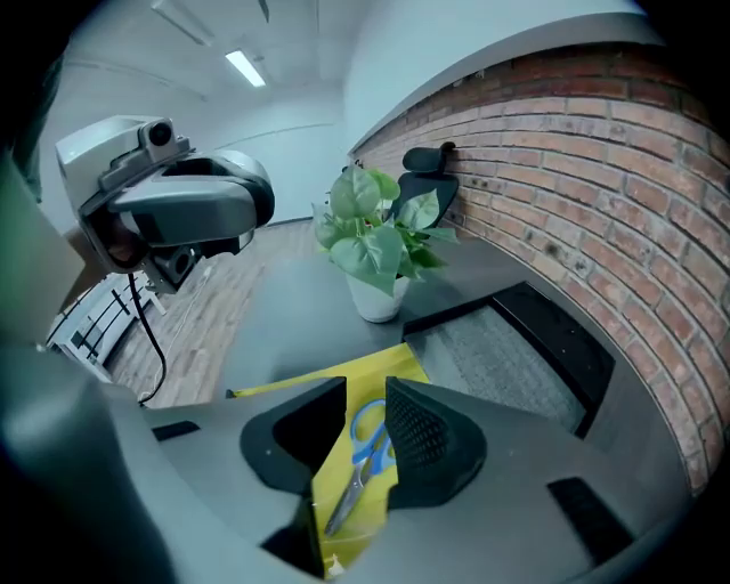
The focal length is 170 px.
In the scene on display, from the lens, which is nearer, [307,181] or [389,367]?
[389,367]

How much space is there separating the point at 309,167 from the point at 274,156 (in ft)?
2.63

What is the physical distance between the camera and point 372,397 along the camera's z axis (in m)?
0.18

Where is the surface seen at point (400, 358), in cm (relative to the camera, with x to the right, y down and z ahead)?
(4.5, 7.8, 19.6)

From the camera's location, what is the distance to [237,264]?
2260 mm

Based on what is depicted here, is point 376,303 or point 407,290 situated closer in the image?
point 376,303

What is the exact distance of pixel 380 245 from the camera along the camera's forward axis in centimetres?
13.5

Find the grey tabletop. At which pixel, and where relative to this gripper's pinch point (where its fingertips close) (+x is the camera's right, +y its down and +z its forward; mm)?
(285, 307), offset (-148, -24, 225)

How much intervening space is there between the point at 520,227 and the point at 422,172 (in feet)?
1.75

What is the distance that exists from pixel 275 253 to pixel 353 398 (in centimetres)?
267.8

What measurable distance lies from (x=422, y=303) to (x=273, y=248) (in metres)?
2.89

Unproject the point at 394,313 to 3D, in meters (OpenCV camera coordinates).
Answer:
(0.051, 0.033, 0.282)

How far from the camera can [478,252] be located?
19.66 inches

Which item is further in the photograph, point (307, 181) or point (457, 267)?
point (307, 181)

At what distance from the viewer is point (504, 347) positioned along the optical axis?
0.16 metres

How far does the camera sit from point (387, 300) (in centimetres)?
24.9

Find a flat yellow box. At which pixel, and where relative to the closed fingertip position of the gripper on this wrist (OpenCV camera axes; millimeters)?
[382,366], offset (30, 33, 87)

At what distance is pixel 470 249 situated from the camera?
51.8 cm

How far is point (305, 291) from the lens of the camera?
0.37m
